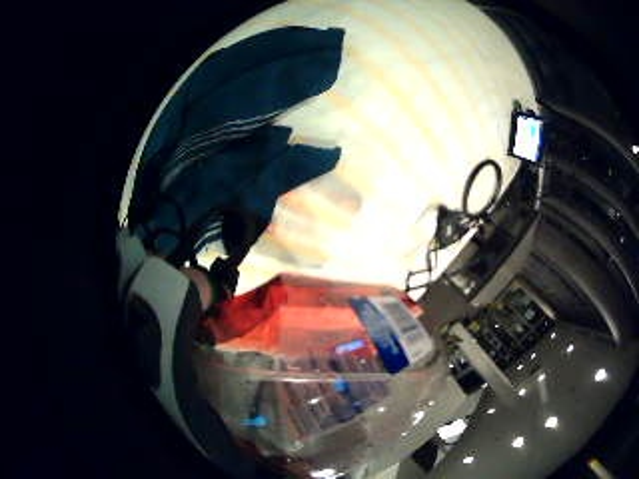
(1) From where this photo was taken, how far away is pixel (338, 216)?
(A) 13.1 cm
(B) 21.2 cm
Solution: B
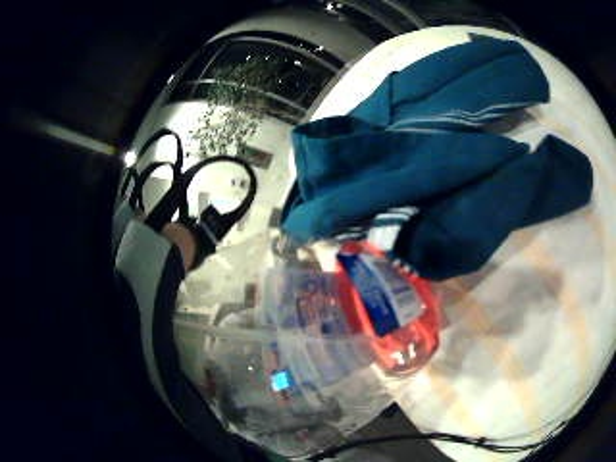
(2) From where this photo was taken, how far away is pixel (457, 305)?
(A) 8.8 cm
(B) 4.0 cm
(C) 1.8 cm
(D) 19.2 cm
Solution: A
